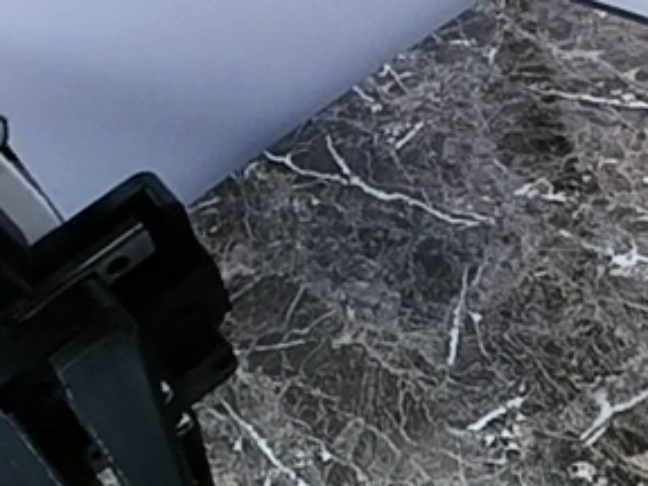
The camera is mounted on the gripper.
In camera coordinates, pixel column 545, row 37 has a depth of 0.740 m.
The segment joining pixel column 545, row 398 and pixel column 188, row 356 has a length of 0.317 m.
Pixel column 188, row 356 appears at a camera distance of 0.198 m.
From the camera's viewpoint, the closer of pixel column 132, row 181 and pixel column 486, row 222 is pixel column 132, row 181.
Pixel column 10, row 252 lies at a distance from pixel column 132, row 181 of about 0.033 m.
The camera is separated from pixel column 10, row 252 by 0.160 m.
